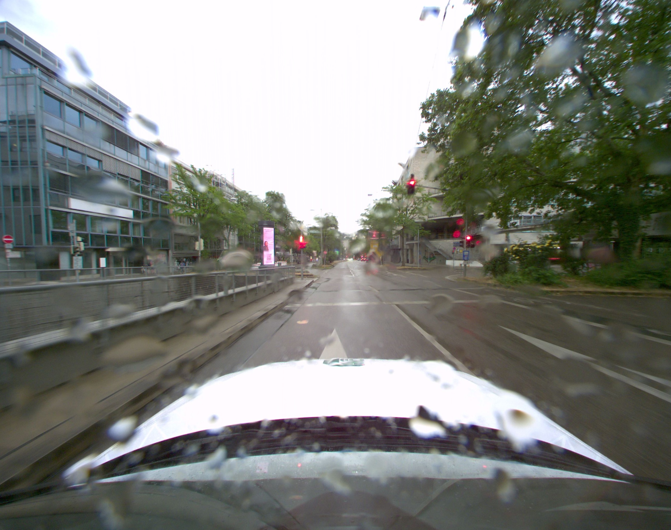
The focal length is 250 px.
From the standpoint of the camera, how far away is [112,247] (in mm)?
25688

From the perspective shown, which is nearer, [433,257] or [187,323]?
[187,323]

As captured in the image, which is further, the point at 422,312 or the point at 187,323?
the point at 422,312

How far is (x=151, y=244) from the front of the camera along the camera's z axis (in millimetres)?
30893

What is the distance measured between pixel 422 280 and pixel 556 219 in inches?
457

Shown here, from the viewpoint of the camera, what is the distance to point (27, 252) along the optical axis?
20.6 metres

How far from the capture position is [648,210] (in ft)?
50.7

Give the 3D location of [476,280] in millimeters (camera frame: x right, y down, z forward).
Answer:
(8372, 1058, 15456)

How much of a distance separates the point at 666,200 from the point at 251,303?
877 inches

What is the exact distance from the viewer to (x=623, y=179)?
13.3 m

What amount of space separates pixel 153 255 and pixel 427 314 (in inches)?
1424

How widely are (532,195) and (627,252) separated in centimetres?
903

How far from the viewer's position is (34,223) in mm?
19743

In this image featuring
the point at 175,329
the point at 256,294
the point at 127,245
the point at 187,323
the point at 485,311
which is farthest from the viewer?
the point at 127,245

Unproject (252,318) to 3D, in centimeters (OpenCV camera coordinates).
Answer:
(-222, 137, 635)

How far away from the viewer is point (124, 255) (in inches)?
1099

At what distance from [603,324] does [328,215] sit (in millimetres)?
49291

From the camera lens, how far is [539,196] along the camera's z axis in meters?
20.1

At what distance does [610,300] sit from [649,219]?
16.6 meters

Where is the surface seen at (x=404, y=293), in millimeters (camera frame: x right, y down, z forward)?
(2933, 1347, 11486)

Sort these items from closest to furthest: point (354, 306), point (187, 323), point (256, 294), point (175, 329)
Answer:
point (175, 329), point (187, 323), point (354, 306), point (256, 294)

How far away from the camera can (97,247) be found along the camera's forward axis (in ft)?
78.8

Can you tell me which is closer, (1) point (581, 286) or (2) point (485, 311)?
(2) point (485, 311)
